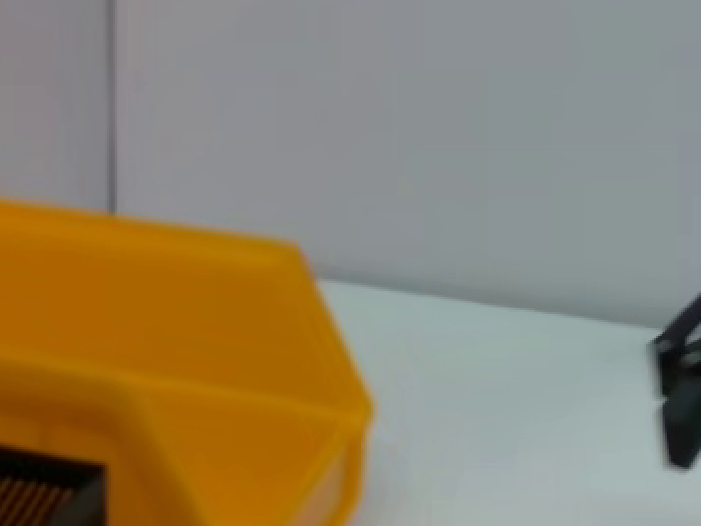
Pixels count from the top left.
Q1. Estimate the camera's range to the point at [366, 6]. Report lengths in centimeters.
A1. 75.5

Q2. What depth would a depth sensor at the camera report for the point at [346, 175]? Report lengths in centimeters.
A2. 78.7

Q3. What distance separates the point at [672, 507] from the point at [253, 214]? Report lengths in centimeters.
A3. 38.1

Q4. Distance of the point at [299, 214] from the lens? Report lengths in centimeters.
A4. 80.2

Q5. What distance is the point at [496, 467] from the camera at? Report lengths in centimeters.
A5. 54.7

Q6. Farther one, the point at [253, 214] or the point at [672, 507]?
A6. point at [253, 214]

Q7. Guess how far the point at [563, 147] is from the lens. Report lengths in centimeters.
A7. 74.7

